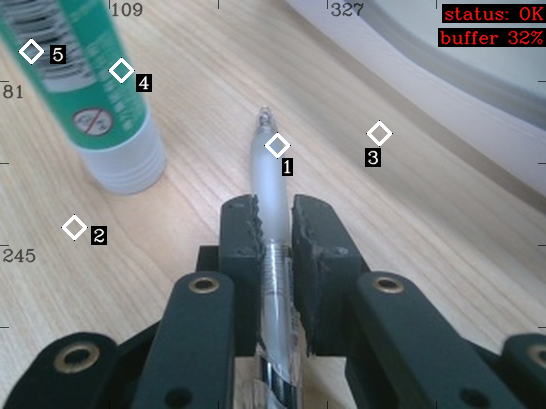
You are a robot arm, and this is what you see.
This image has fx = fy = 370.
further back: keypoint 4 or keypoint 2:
keypoint 2
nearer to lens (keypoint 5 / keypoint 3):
keypoint 5
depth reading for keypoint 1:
12.7 cm
